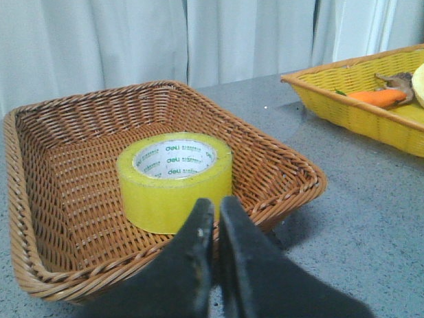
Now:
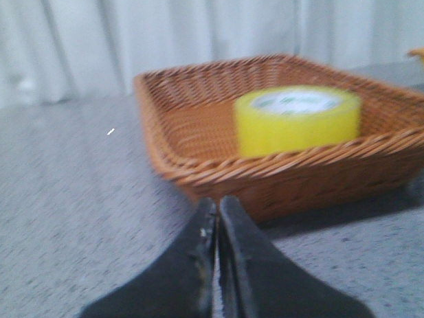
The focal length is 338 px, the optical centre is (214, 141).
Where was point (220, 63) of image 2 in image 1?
[107, 92]
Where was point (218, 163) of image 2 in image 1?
[89, 272]
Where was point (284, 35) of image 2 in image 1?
[174, 52]
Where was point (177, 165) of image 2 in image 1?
[43, 280]
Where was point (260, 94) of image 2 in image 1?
[144, 145]
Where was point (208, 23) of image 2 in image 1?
[93, 39]
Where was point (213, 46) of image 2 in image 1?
[100, 62]
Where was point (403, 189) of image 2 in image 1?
[269, 235]
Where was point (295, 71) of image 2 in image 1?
[183, 100]
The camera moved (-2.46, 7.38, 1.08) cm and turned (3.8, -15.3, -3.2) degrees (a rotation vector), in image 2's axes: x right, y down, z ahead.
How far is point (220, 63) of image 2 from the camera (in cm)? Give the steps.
Match in image 1: (107, 92)
Lens distortion: small
Without the rotation = (107, 92) rotated by (-3.8, 15.3, 3.2) degrees = (203, 113)
Disparity in y = 113 − 63 = 50 px
Pixels from centre = 113 − 141 = -28 px
Depth = (focal length × move down − pixels from centre × move ahead) / disparity = (338 × 7.38 − (-28) × 1.08) / 50 = (2494.44 − (-30.24)) / 50 = 2524.68 / 50 = 50.5 cm
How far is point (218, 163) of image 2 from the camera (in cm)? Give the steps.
Match in image 1: (89, 272)
Lens distortion: small
Without the rotation = (89, 272) rotated by (-3.8, 15.3, 3.2) degrees = (175, 285)
Disparity in y = 285 − 163 = 122 px
Pixels from centre = 285 − 141 = 144 px
Depth = (focal length × move down − pixels from centre × move ahead) / disparity = (338 × 7.38 − 144 × 1.08) / 122 = (2494.44 − 155.52) / 122 = 2338.92 / 122 = 19.2 cm
